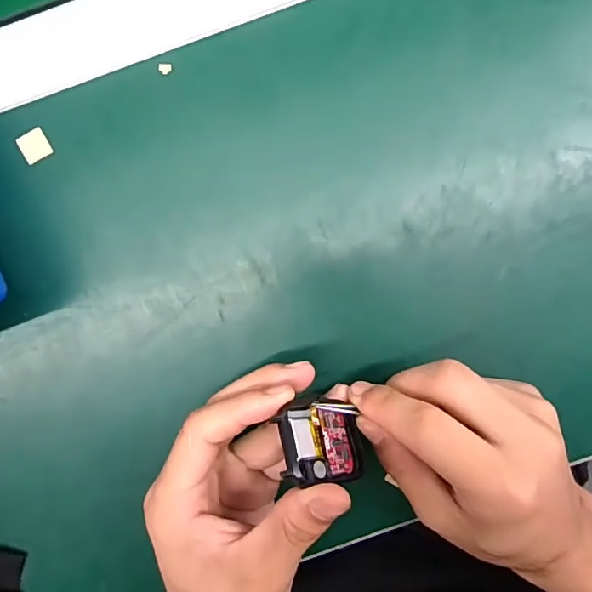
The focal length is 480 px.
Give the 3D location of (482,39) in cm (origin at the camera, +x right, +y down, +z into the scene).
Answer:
(10.3, -14.2, 26.7)

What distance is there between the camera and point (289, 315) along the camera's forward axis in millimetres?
278

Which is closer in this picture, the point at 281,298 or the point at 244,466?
the point at 244,466

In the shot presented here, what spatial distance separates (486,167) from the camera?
0.274m

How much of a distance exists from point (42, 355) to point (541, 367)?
28.6cm

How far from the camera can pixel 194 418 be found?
0.701 ft

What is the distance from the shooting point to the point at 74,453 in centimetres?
28.3

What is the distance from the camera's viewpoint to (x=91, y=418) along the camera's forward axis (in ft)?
0.925

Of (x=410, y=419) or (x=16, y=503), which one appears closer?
(x=410, y=419)

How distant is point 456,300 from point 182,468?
0.564ft

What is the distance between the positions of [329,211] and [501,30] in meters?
0.136

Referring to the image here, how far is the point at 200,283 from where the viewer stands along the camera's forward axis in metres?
0.275

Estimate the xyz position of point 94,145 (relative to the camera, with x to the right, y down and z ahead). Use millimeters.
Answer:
(-114, -85, 272)

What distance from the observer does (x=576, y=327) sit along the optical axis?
0.277 m

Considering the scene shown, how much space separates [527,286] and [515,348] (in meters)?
0.036

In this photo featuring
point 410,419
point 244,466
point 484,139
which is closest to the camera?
point 410,419

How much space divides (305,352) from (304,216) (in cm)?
7.8

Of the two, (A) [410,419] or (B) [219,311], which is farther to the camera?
(B) [219,311]

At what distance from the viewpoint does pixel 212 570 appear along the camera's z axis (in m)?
0.211

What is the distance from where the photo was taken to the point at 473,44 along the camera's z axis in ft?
0.879

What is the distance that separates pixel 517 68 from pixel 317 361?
19.8 centimetres

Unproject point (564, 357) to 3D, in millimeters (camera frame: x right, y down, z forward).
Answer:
(154, 35, 276)

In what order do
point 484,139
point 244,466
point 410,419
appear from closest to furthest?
point 410,419, point 244,466, point 484,139
